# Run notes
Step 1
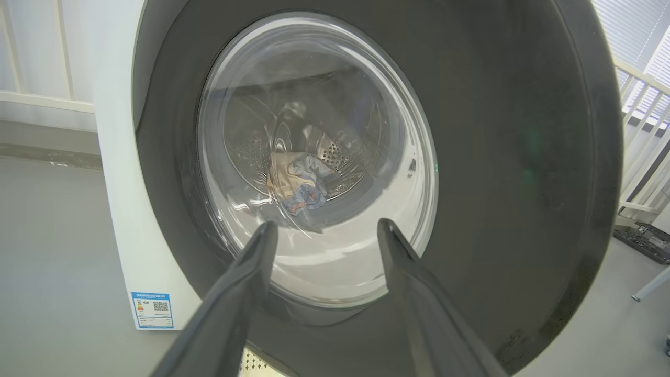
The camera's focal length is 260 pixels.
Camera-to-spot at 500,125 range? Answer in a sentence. The depth is 15.2 centimetres.
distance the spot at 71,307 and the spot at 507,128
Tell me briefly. Roughly 79.4 centimetres.
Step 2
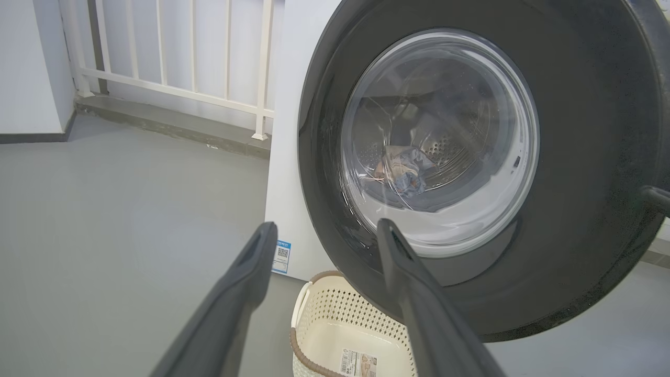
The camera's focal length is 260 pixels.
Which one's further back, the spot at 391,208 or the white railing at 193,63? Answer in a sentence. The more distant is the white railing at 193,63.
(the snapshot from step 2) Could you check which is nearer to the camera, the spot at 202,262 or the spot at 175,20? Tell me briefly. Closer: the spot at 202,262
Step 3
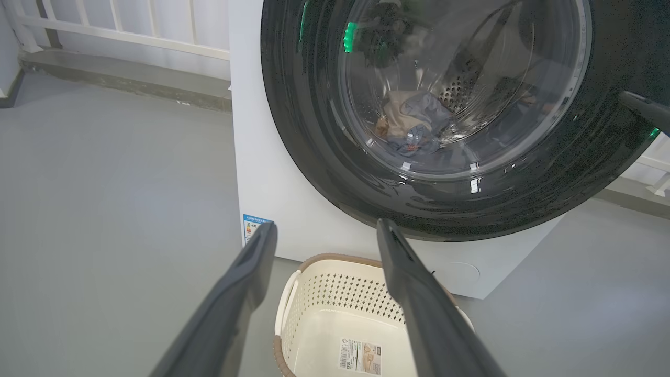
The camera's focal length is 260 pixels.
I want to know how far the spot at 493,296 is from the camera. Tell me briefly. Depth: 59.0 centimetres.
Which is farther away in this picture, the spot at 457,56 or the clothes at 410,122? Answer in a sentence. The clothes at 410,122 lie farther out.
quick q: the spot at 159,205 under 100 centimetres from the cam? yes
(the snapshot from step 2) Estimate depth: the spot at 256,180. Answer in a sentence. The camera is 108.5 centimetres from the spot at 256,180.
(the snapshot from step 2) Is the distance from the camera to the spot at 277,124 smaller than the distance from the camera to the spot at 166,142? yes
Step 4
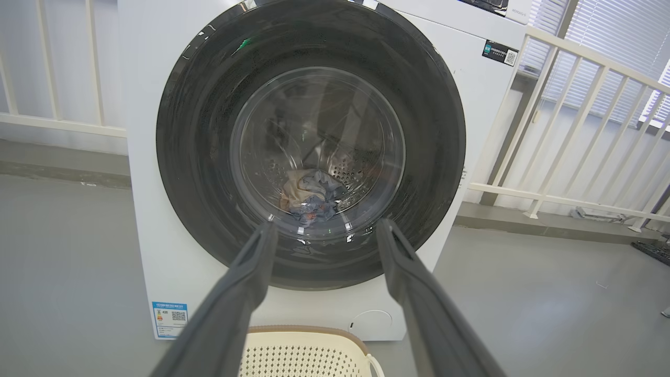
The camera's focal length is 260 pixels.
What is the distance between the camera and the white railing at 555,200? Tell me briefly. 125.7 centimetres.
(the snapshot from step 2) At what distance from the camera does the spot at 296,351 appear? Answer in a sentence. I'd say 38.7 centimetres.
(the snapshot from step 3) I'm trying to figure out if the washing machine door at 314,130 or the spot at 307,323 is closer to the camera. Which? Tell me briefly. The washing machine door at 314,130, I think.
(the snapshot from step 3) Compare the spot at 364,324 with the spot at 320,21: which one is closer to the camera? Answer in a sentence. The spot at 320,21 is closest.
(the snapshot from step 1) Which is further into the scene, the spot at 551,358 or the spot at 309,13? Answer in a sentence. The spot at 551,358, it's more distant.
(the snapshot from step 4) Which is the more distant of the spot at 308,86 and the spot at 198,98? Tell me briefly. The spot at 308,86, I'd say.
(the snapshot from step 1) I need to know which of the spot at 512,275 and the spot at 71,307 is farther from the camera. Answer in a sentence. That's the spot at 71,307.
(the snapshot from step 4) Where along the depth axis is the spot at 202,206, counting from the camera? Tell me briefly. Close to 38.5 centimetres.
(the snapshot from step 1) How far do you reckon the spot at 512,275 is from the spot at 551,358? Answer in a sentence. I'd say 78.0 centimetres.
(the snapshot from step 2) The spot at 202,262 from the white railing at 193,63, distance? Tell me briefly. 91.8 centimetres or so.
